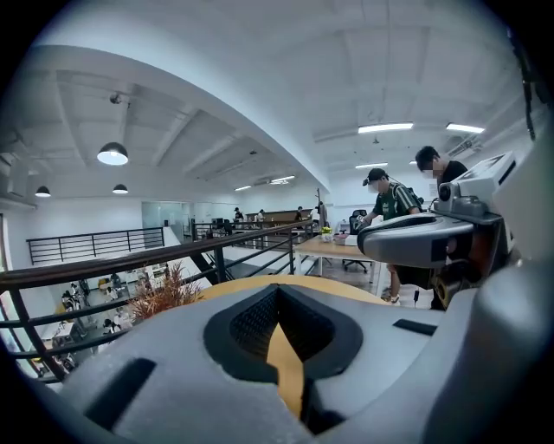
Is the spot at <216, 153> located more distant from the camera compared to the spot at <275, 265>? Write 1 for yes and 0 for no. 1
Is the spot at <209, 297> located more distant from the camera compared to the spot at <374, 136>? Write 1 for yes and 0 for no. 0
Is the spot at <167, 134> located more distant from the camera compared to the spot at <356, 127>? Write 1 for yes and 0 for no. 0
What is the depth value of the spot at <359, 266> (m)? 2.79 m.
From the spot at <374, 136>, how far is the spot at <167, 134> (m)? 6.40 m.
